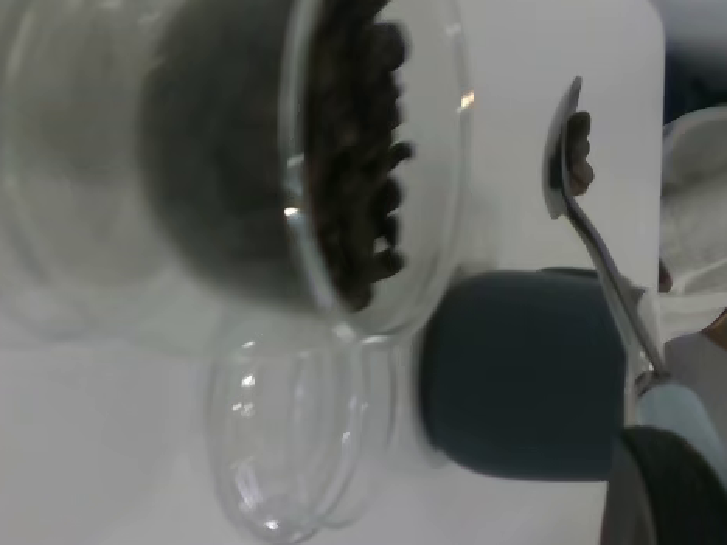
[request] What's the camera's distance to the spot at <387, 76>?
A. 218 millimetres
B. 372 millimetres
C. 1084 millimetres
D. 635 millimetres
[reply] A.
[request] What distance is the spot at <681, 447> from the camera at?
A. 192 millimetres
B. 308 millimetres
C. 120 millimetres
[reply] C.
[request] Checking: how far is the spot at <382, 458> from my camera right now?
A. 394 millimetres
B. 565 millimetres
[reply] A.
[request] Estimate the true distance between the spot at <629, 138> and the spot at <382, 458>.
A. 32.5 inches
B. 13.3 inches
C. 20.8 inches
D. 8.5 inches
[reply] C.
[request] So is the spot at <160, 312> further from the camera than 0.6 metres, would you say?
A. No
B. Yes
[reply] A.
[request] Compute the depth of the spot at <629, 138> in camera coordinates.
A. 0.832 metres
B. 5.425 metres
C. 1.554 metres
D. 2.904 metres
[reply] A.
